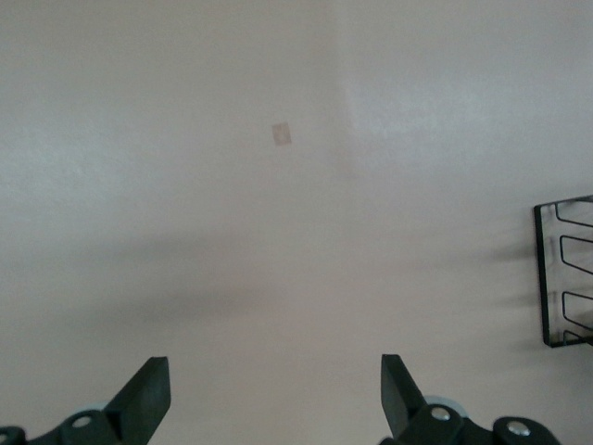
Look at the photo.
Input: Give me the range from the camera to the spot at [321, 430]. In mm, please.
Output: about 576 mm
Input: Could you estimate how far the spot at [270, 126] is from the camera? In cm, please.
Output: about 50.5 cm
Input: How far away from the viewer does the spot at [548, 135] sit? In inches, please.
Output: about 20.3 in
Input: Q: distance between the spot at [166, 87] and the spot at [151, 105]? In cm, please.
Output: about 3.2 cm
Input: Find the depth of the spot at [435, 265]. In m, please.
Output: about 0.540 m
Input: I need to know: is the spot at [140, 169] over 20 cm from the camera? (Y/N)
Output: Y
